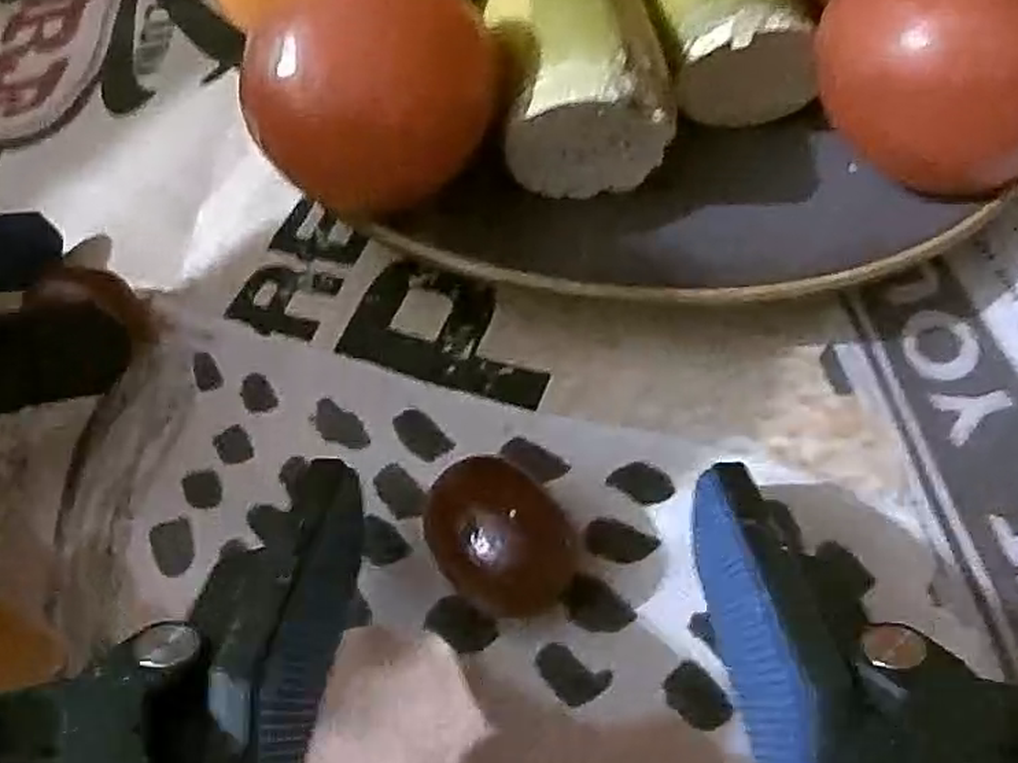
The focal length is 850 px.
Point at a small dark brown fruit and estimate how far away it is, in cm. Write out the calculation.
Position in the image: (504, 544)
Edges: (451, 584), (544, 491)
Apparent span = √((544 - 451)² + (584 - 491)²) = 132 px
Actual span ≈ 1.9 cm
Distance from the camera = focal length × actual span / apparent span = 850 × 1.9 / 132 = 12.2 cm
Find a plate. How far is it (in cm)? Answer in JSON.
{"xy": [748, 216], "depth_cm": 15.7}
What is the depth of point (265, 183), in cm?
19.1
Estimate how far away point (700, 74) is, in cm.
16.1
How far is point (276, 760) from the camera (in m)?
0.072
